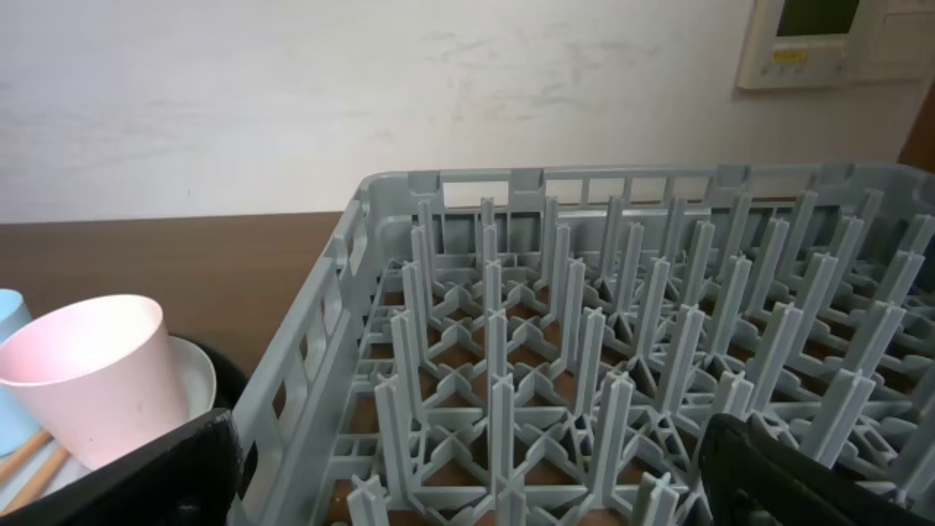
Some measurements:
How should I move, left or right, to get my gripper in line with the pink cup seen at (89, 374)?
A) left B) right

A) left

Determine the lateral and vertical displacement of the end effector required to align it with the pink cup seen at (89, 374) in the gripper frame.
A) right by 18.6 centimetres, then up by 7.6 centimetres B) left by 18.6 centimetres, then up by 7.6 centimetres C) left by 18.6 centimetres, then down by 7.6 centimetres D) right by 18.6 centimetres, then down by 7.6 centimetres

C) left by 18.6 centimetres, then down by 7.6 centimetres

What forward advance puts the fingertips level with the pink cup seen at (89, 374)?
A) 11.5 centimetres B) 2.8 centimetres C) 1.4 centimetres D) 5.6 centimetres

A) 11.5 centimetres

